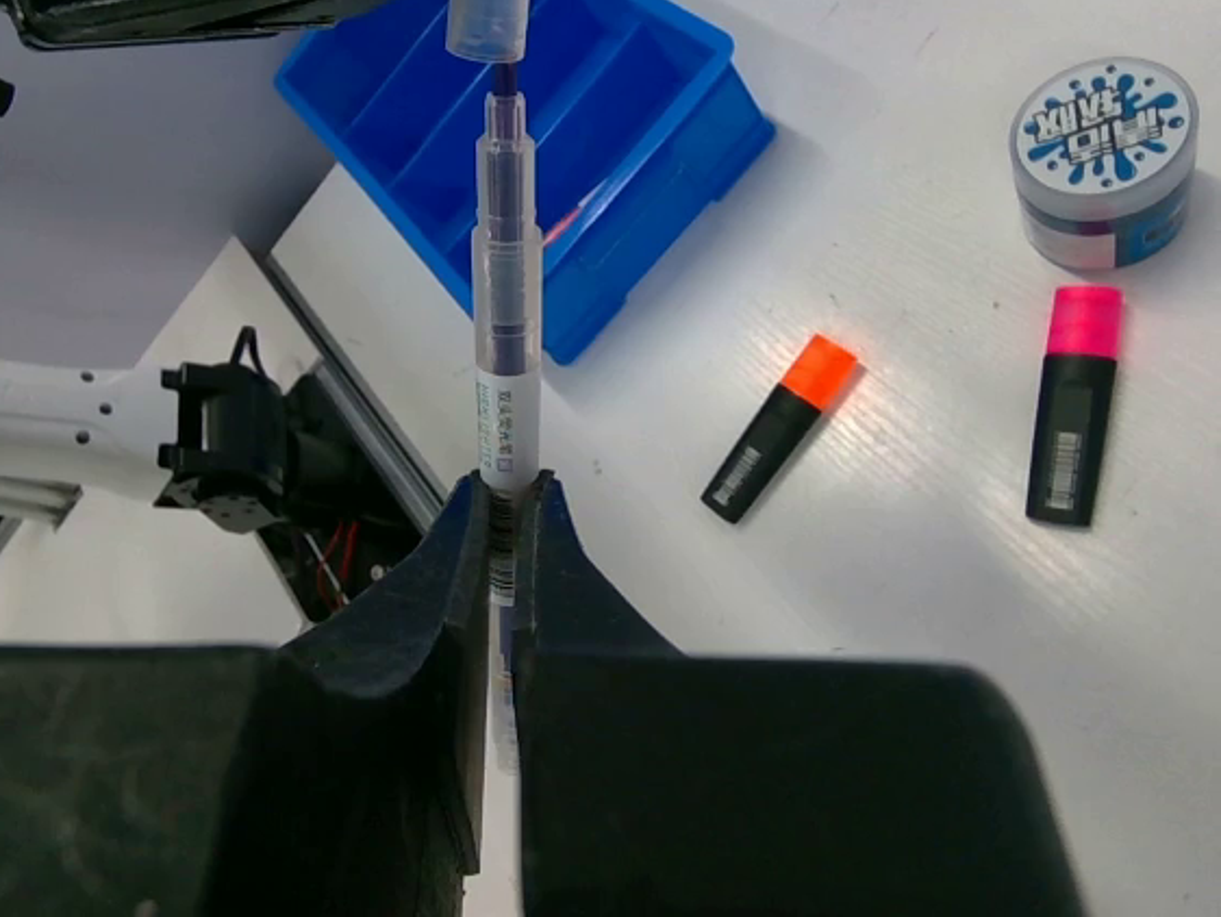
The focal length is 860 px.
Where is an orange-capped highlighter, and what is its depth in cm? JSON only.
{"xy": [822, 372], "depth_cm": 42.7}
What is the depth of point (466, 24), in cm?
10.6
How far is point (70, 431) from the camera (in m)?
0.433
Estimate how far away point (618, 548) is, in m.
0.475
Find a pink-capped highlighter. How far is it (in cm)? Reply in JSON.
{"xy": [1074, 396], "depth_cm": 36.2}
